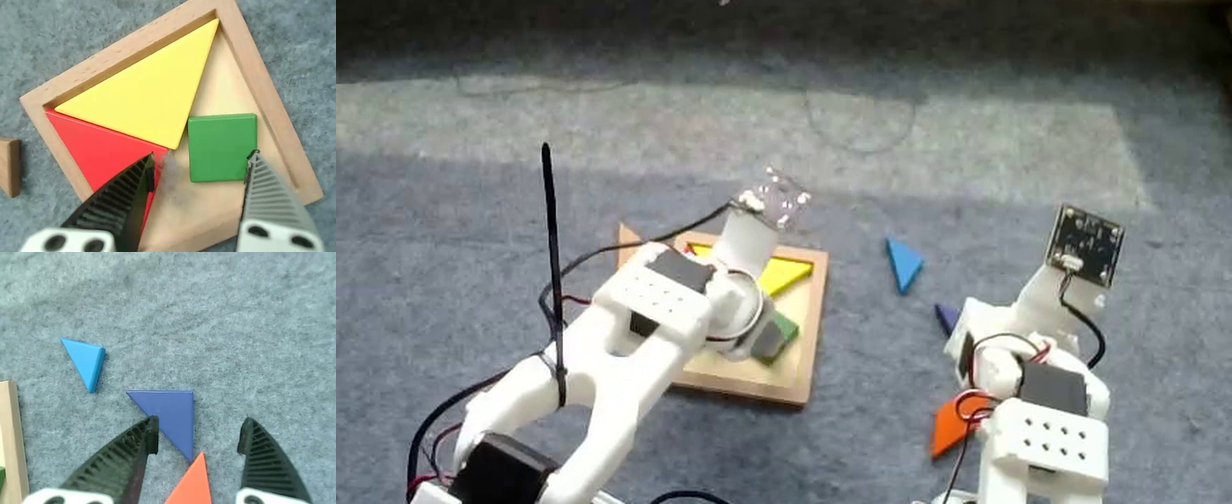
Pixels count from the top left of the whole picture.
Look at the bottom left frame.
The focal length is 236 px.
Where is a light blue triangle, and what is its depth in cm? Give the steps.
Pixel: (87, 359)
Endpoints: (75, 366), (105, 350)
Apparent size = √((105 - 75)² + (366 - 350)²) = 34 px
Real size ≈ 2.4 cm
Distance from the camera = focal length · real size / apparent size = 236 · 2.4 / 34 = 16.7 cm
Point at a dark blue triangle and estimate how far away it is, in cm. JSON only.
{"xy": [171, 412], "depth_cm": 16.0}
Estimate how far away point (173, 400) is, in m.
0.161
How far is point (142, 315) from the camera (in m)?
0.181
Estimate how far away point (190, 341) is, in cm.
17.5
